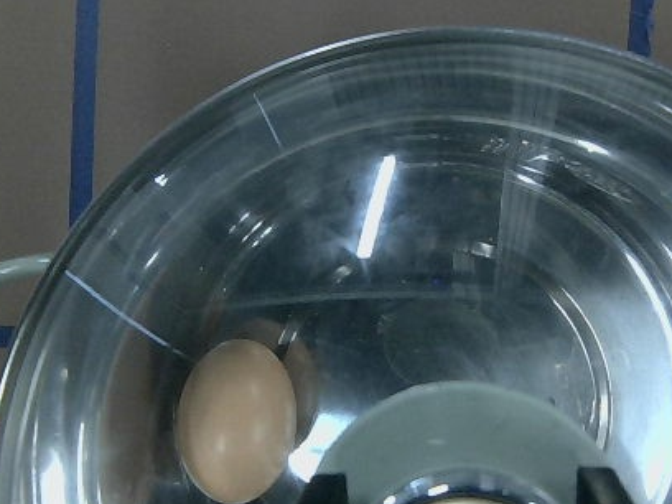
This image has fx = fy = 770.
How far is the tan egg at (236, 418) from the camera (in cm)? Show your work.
Actual size: about 5.7 cm
Opposite edges: (236, 340), (236, 503)
Size in the image = 503 - 340 = 163 px
Distance = focal length * actual size / size in the image = 770 * 5.7 / 163 = 26.9 cm
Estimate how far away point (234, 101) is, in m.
0.207
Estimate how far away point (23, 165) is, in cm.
34.4
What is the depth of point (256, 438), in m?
0.267
